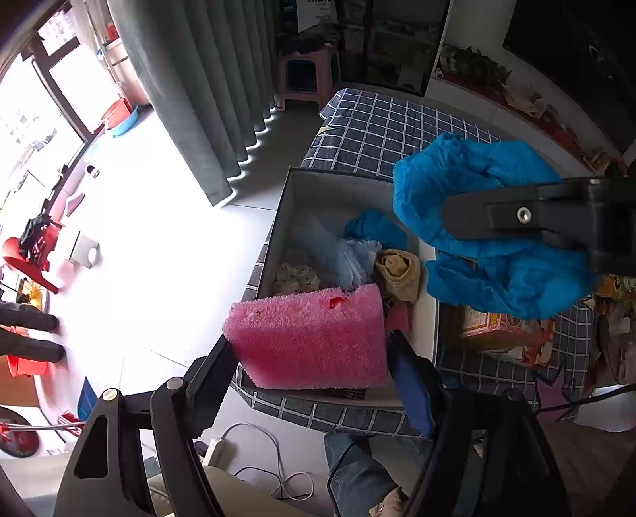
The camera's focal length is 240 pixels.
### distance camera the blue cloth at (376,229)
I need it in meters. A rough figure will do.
0.32

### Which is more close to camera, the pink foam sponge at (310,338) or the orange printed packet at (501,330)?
pink foam sponge

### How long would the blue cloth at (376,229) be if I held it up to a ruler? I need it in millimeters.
85

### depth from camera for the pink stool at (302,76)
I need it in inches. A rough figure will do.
42

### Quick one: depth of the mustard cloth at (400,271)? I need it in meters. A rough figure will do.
0.28

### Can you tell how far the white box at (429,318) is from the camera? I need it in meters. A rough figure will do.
0.26

